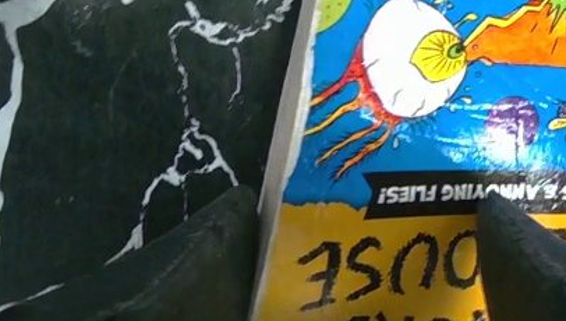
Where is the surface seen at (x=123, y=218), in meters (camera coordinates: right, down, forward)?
(-0.040, 0.014, 0.161)

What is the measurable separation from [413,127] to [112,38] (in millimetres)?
74

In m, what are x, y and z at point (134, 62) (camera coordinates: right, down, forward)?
(-0.035, -0.024, 0.151)

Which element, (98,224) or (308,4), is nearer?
(308,4)

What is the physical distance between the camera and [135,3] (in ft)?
0.48

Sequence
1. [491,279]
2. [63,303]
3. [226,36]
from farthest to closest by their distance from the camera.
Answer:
1. [226,36]
2. [491,279]
3. [63,303]

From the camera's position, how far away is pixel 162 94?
0.504 feet

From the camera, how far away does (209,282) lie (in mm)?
113

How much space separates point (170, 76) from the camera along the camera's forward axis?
0.15m

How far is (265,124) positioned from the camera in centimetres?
15.7

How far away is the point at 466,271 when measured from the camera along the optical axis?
0.15m

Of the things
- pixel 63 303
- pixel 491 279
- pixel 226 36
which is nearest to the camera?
pixel 63 303

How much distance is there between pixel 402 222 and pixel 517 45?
4.9 cm

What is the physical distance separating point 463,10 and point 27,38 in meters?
0.10

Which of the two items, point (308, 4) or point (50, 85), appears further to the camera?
point (50, 85)

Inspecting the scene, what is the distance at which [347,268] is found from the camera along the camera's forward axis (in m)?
0.14

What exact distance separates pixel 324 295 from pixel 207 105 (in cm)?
5.5

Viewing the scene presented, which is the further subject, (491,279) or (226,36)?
(226,36)

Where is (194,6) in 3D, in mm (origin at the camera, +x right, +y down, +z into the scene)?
(-21, -37, 148)

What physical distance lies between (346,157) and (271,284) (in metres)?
0.03

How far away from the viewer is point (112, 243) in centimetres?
16.3

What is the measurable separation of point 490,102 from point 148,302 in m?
0.09

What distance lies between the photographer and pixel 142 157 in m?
0.16
